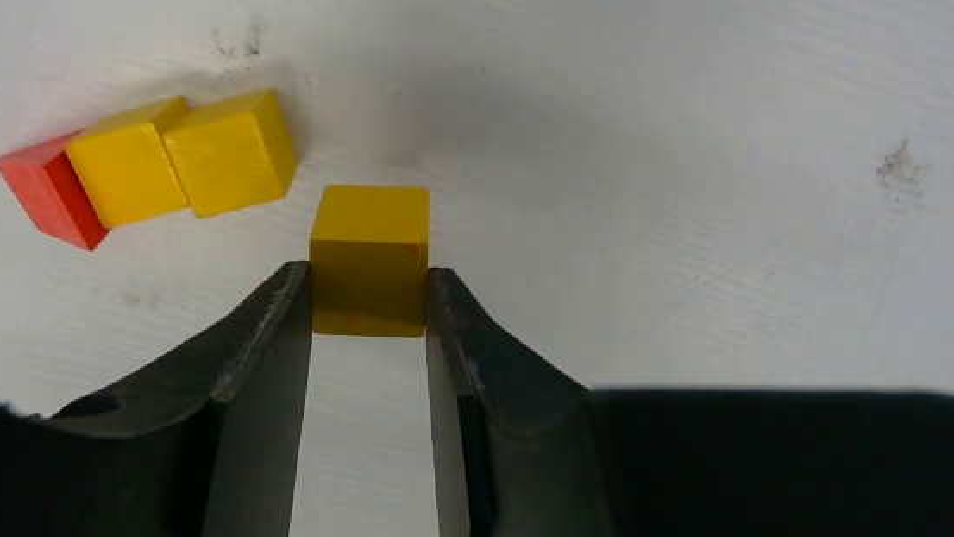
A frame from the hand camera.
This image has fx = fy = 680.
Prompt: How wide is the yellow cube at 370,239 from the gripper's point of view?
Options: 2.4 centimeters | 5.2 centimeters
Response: 2.4 centimeters

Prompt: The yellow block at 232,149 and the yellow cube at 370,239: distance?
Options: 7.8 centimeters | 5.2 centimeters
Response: 5.2 centimeters

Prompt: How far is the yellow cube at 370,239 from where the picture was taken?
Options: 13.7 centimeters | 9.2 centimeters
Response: 13.7 centimeters

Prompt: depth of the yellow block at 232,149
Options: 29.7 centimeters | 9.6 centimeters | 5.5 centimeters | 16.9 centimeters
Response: 16.9 centimeters

